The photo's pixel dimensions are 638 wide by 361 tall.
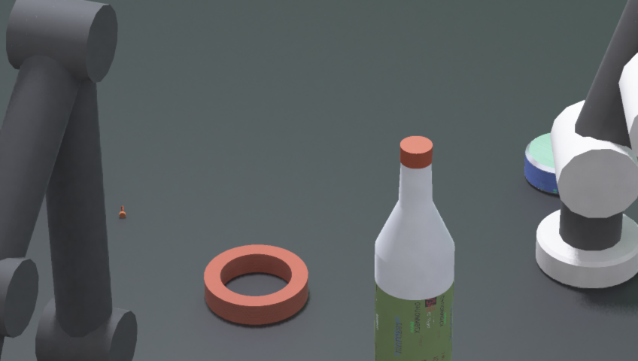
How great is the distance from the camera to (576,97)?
2.80m

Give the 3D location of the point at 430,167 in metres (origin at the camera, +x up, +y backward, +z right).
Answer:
(0.012, -2.174, 0.104)

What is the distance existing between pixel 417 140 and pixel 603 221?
14.29 inches

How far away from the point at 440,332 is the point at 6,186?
1.582 ft

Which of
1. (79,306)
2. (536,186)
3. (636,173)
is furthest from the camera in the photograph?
(536,186)

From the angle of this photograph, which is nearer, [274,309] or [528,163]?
[274,309]

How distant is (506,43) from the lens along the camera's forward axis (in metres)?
2.91

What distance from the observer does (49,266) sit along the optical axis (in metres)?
2.53

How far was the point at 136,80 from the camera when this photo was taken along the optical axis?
2844 millimetres

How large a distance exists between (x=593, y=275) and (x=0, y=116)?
29.82 inches

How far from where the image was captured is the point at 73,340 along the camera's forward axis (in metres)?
2.18

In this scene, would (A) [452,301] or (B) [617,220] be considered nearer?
(A) [452,301]

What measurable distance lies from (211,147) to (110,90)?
179mm

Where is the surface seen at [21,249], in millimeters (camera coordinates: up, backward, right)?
(-59, -2007, -255)

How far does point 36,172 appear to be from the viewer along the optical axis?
2004 mm

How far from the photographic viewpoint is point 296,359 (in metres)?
2.39

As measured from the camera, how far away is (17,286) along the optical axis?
1994 millimetres
